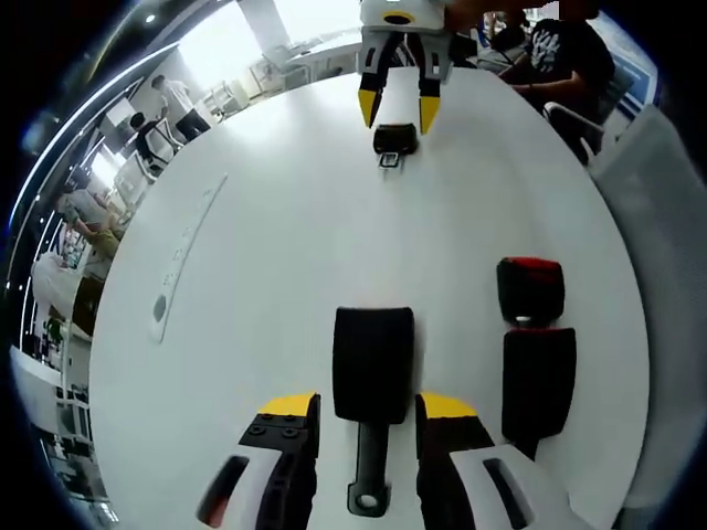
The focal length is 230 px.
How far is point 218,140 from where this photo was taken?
433mm

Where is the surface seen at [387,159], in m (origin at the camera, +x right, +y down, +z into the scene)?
(0.027, -0.134, 0.234)

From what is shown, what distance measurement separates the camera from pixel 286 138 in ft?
1.042

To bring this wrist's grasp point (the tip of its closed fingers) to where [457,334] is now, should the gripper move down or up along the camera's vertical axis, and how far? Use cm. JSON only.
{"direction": "up", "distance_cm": 2.1}

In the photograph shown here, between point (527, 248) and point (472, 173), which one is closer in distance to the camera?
point (527, 248)

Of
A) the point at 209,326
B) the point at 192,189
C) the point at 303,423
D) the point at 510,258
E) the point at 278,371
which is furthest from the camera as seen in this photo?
the point at 192,189

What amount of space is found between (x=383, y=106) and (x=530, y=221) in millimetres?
289

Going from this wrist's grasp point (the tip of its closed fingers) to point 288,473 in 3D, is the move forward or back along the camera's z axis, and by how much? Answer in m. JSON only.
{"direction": "back", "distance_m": 0.065}

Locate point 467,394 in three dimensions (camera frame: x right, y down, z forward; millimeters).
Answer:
(71, 77, 134)

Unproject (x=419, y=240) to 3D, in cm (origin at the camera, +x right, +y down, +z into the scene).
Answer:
(4.7, -3.3, 18.9)

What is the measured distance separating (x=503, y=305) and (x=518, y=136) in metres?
0.256

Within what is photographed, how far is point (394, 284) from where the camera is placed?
177 mm

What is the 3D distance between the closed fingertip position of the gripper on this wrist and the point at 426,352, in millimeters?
55

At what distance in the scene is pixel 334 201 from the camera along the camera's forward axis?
0.745 ft

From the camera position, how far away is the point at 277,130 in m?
0.344

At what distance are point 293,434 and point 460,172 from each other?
0.253m

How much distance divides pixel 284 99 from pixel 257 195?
40.0 centimetres

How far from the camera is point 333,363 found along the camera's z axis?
13.5cm

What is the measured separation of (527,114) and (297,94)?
0.519 m

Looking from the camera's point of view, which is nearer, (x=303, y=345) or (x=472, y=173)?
(x=303, y=345)

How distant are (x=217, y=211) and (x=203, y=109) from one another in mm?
3526

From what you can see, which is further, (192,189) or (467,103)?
(192,189)

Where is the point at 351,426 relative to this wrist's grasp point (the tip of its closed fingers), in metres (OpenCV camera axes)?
(-0.011, 0.044, 0.026)

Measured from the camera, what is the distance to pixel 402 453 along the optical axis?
12.6cm

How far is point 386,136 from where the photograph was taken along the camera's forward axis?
0.230 meters

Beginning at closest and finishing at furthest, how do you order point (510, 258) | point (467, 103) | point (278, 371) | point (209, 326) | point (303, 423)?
point (303, 423), point (510, 258), point (278, 371), point (209, 326), point (467, 103)

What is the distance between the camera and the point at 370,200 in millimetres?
217
